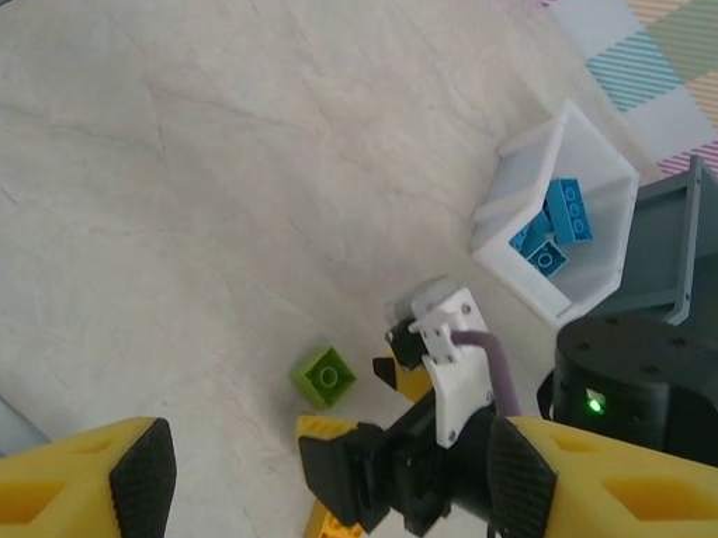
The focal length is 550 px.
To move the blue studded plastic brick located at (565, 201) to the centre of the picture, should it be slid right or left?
Left

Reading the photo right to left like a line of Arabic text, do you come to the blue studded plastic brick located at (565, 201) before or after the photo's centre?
Before

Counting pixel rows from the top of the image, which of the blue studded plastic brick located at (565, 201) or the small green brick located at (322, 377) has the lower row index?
The blue studded plastic brick

